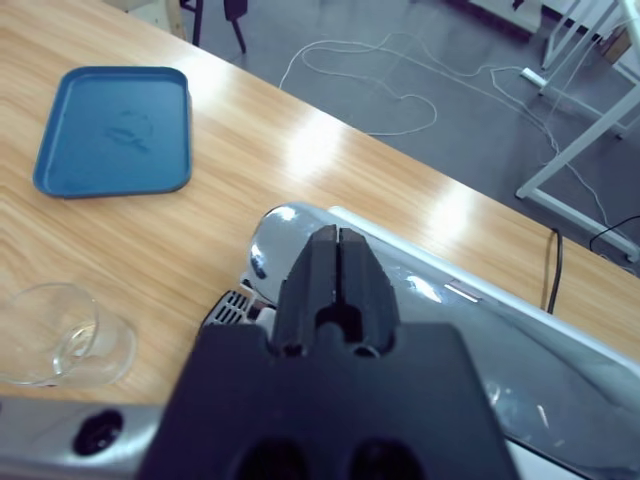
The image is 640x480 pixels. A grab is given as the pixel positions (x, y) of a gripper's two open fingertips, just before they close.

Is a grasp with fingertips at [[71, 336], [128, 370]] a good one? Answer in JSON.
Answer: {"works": true}

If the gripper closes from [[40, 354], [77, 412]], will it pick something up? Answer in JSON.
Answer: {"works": true}

